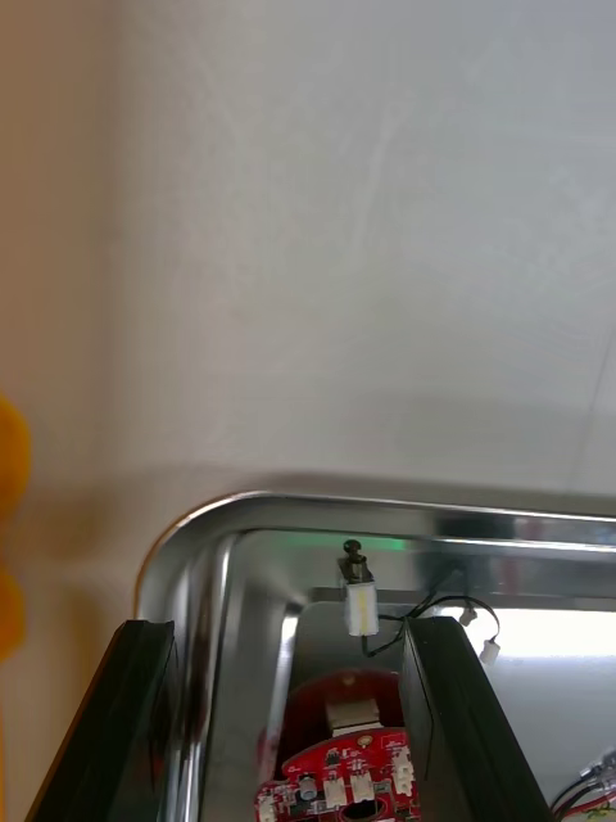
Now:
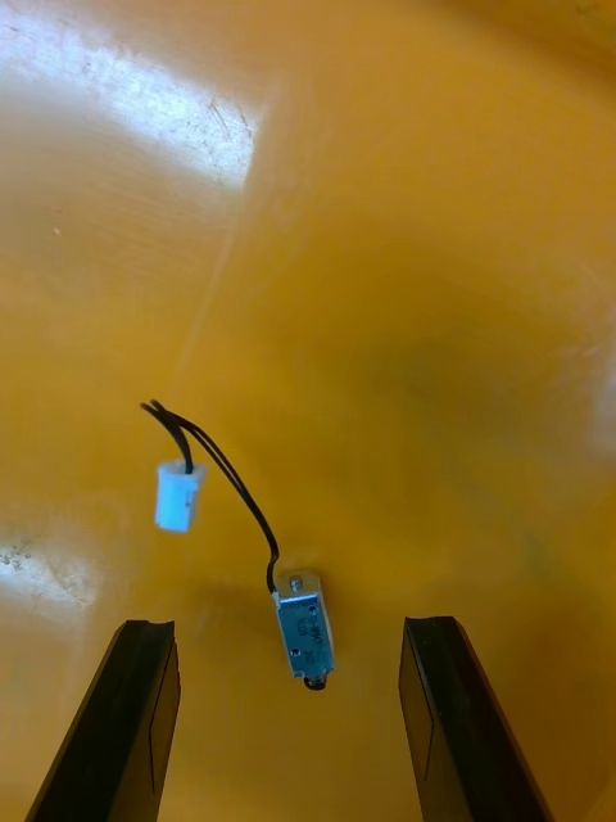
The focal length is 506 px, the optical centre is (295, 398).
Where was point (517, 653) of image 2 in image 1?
out of view
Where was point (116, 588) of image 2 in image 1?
out of view
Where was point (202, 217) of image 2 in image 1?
out of view
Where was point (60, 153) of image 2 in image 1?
out of view
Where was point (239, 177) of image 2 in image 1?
out of view
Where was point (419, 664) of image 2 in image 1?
on the gripper
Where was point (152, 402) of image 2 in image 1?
out of view
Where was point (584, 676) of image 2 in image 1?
out of view
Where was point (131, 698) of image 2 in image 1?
on the gripper
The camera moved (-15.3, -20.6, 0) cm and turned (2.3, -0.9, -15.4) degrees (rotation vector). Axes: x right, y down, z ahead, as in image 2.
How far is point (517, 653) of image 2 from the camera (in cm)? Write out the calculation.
In image 1: out of view, so can't triangulate
Estimated depth ≈ 13.0 cm
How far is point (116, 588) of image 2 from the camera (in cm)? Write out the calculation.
In image 1: out of view, so can't triangulate
Estimated depth ≈ 12.2 cm
